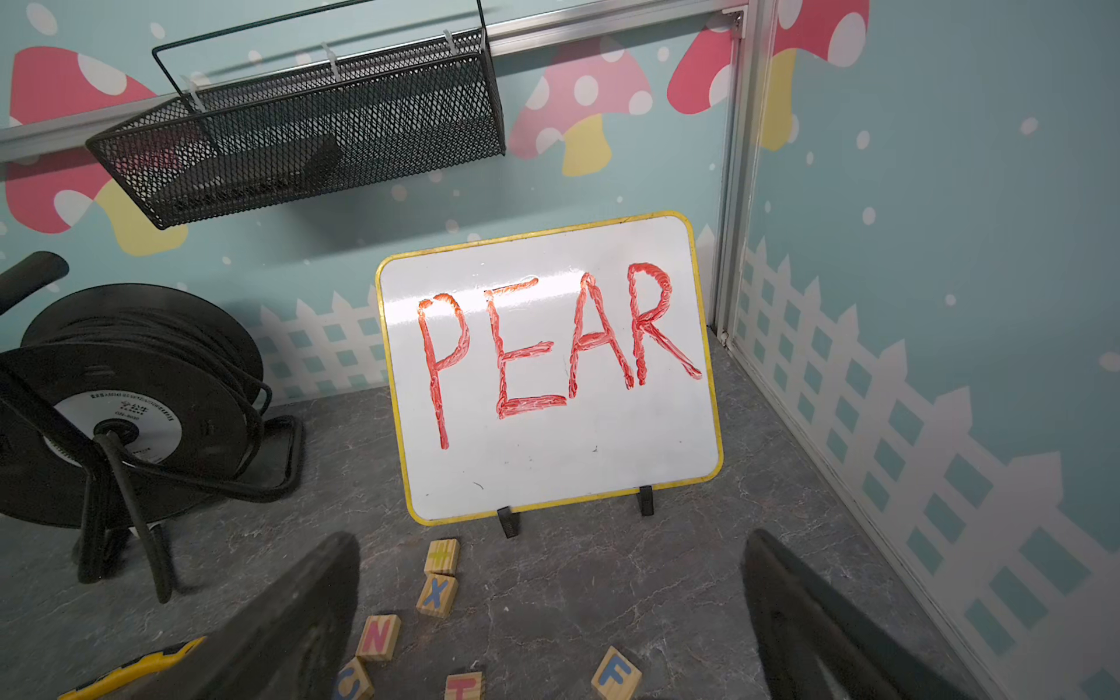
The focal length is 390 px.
The real width of the whiteboard is roughly 351 mm.
